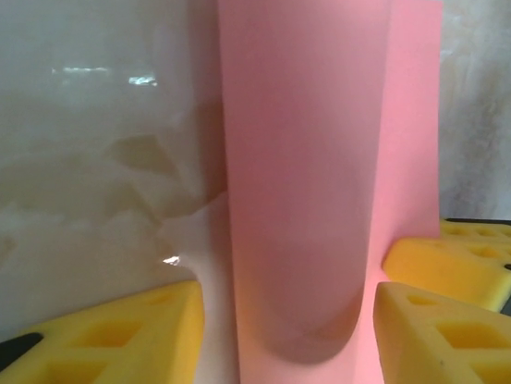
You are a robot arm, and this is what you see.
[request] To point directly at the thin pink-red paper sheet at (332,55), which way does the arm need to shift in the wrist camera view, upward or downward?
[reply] up
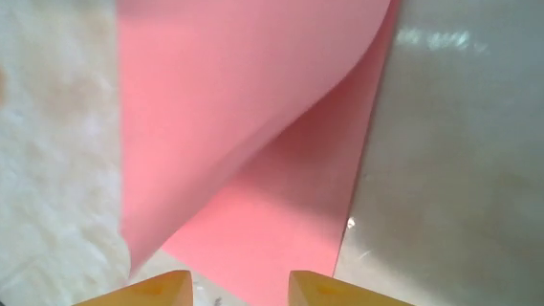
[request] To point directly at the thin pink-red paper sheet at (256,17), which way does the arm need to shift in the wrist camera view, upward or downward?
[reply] up
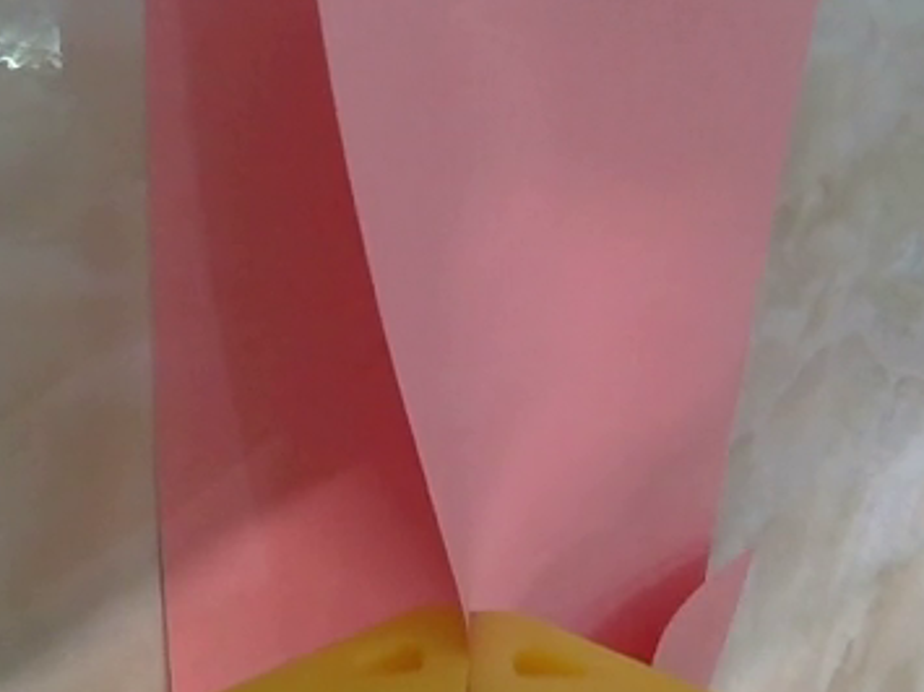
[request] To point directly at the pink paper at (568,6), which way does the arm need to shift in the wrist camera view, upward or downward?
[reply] up
